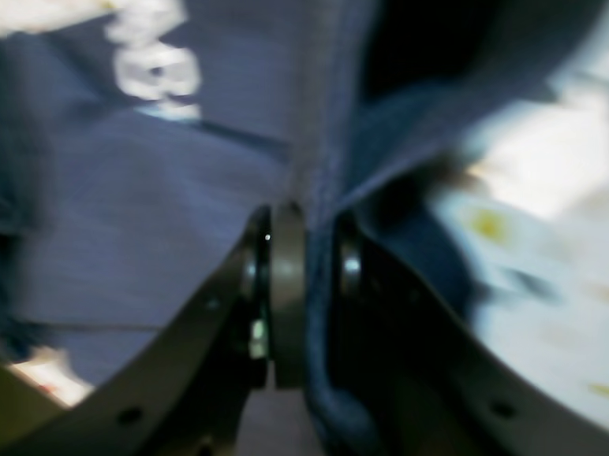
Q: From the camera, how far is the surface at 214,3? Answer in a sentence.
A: Seen from the camera, the surface at 214,3 lies at a depth of 18 cm.
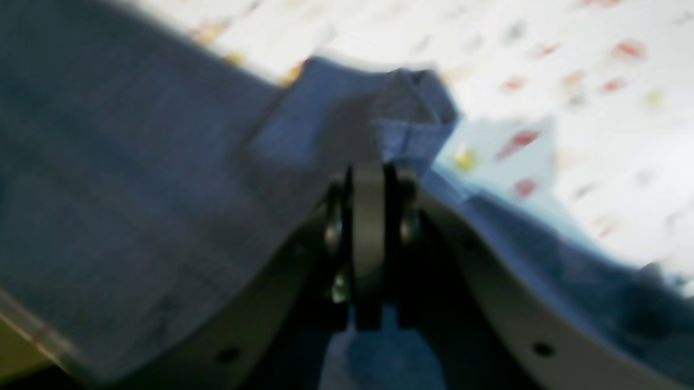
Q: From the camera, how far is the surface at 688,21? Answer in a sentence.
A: Seen from the camera, the surface at 688,21 lies at a depth of 17 cm.
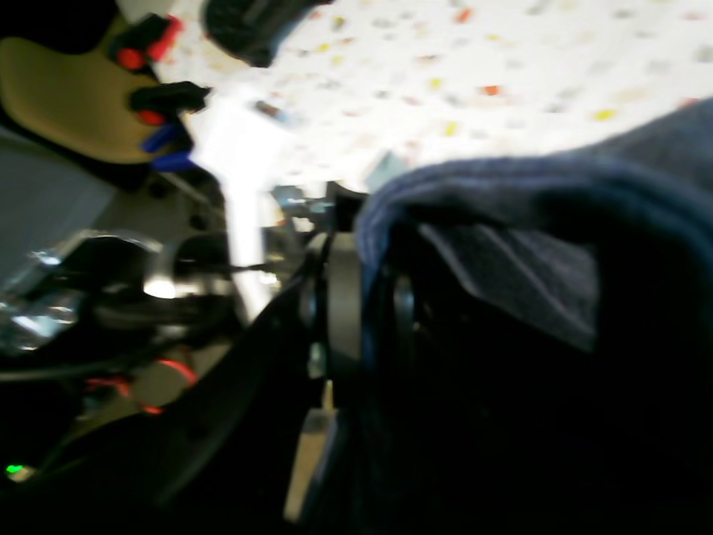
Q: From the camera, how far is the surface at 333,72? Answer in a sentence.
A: Seen from the camera, the surface at 333,72 lies at a depth of 30 cm.
